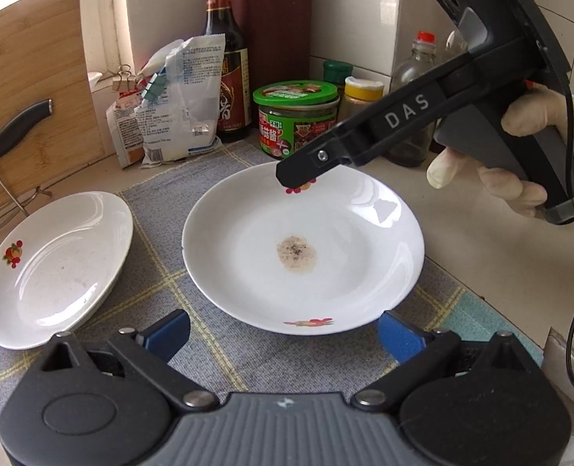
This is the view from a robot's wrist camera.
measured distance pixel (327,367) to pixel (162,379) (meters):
0.13
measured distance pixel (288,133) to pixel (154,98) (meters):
0.17
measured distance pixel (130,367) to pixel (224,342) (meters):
0.11
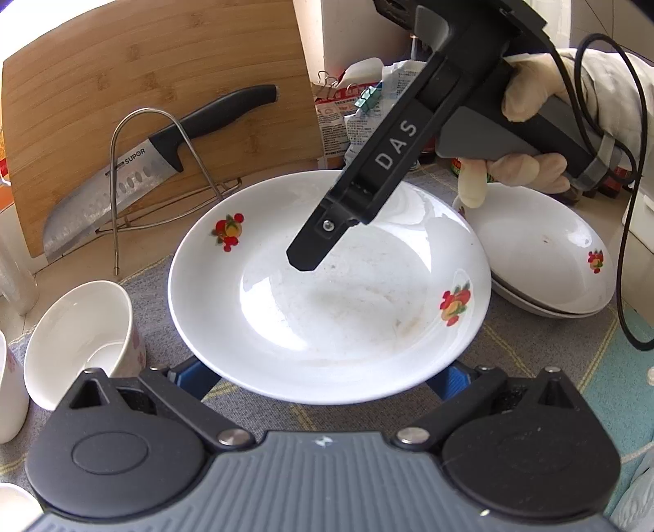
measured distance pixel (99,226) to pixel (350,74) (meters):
0.36
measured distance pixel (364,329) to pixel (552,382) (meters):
0.10
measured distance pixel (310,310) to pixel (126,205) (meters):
0.22
